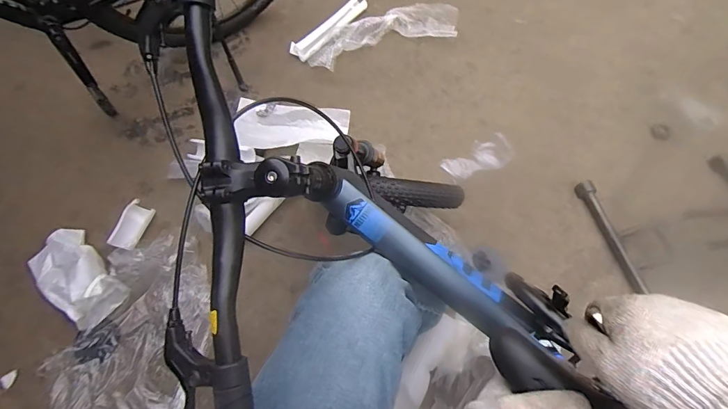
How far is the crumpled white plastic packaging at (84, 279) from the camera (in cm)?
98.4
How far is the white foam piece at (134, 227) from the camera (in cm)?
106.3
